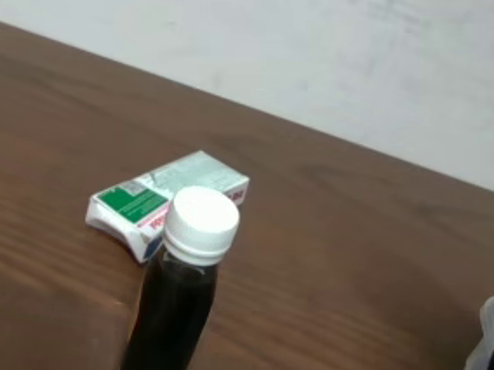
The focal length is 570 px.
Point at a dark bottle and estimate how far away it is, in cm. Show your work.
Position in the image: (202, 219)
Edge pixels: (142, 288), (209, 309)
Apparent size = sqrt((209 - 142)**2 + (309 - 288)**2) = 70 px
Real size ~ 3.1 cm
Distance = focal length * real size / apparent size = 570 * 3.1 / 70 = 25.2 cm
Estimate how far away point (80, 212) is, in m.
0.392
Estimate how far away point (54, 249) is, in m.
0.354
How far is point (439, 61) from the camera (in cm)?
55.9
